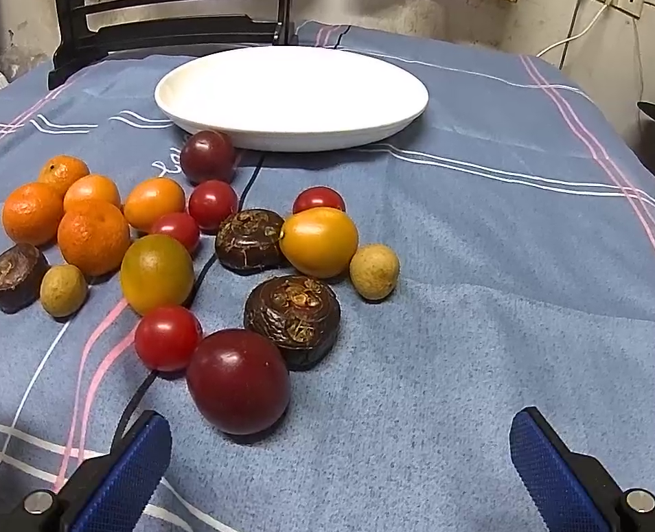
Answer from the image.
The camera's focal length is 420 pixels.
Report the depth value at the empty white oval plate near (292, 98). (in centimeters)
40.5 centimeters
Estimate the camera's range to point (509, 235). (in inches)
10.4 inches
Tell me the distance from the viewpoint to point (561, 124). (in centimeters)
42.3 centimeters
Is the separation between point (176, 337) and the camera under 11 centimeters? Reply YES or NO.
NO
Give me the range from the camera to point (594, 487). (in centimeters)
6.4 centimeters
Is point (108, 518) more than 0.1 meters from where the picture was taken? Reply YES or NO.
NO
